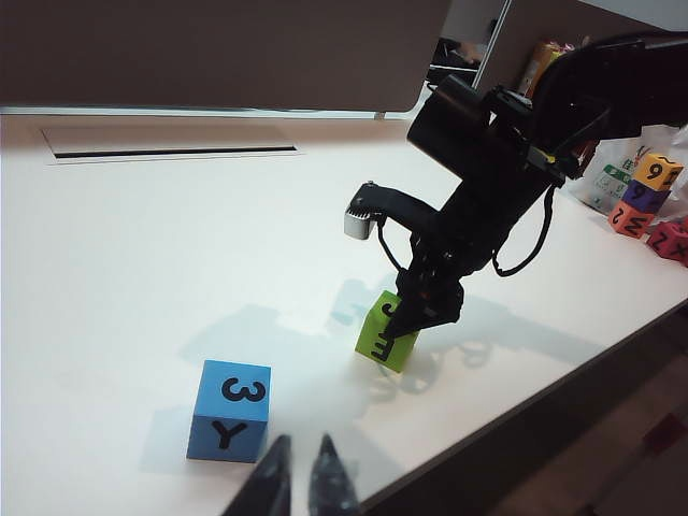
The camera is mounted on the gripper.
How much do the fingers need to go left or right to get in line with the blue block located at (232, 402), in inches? Roughly 3.1 inches left for the blue block located at (232, 402).
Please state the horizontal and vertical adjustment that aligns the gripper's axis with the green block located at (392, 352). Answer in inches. Aligning the claw with the green block located at (392, 352) in gripper coordinates takes 1.8 inches right and 9.3 inches down.
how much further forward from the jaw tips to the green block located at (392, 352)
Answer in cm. Roughly 31.6 centimetres ahead of the tips.
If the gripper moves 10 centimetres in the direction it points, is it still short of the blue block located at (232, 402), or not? yes
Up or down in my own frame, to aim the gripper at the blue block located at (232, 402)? In the gripper's own frame, pointing straight at the blue block located at (232, 402) requires the gripper to move down.
